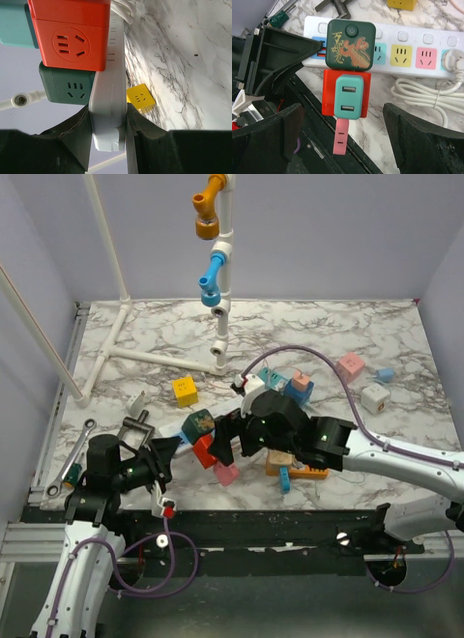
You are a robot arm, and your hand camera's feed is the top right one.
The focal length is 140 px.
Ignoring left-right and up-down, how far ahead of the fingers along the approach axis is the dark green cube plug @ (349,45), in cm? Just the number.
6.1
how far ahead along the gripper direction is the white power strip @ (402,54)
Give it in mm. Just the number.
104
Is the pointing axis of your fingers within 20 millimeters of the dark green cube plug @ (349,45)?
No
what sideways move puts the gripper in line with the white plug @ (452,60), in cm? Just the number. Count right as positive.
16.8
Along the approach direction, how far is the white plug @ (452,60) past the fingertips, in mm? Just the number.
91
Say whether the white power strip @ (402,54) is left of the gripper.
No
